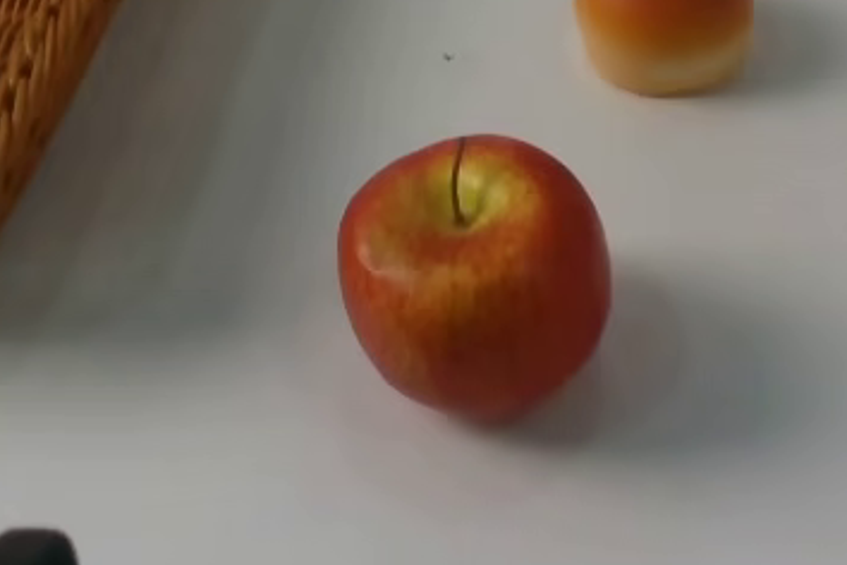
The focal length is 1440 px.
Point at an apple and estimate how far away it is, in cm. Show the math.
Pixel: (474, 266)
Opposite edges: (417, 153), (541, 402)
Span in pixels = sqrt((541 - 417)**2 + (402 - 153)**2) = 278 px
True span ~ 8.1 cm
Depth = focal length * true span / span in pixels = 1440 * 8.1 / 278 = 42.0 cm
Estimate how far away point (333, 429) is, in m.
0.438
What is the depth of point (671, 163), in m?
0.509
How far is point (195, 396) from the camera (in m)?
0.448
